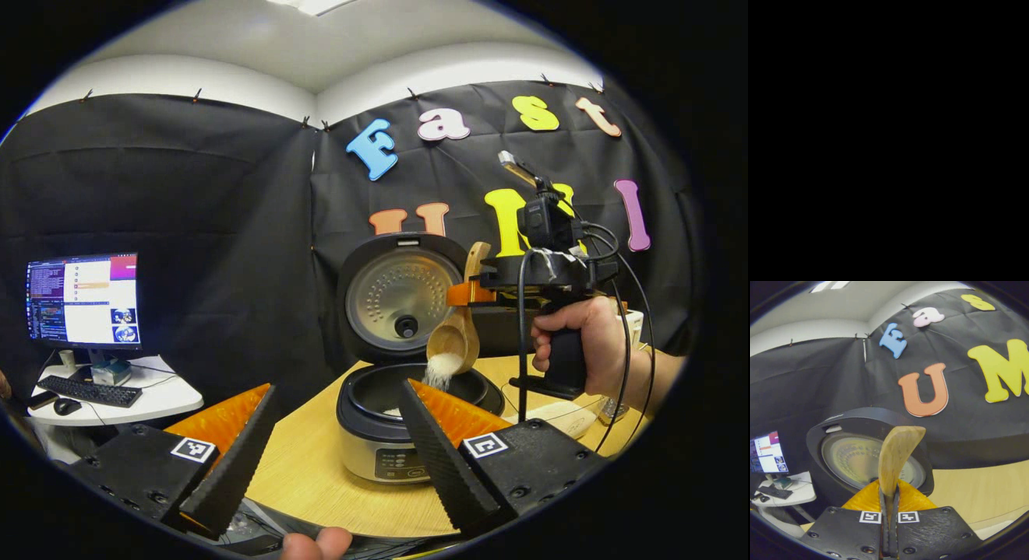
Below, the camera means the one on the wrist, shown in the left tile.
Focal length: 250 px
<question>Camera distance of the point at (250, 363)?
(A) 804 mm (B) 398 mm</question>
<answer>(A)</answer>
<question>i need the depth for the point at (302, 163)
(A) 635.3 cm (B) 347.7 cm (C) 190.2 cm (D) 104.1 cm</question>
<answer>(D)</answer>
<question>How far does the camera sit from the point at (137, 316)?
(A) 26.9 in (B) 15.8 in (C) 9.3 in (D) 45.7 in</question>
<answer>(B)</answer>
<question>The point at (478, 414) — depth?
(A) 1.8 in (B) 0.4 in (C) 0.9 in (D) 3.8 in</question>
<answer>(D)</answer>
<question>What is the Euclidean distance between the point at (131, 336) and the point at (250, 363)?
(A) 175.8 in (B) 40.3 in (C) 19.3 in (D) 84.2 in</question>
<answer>(C)</answer>
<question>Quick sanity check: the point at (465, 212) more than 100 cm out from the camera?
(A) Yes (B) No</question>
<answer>(B)</answer>
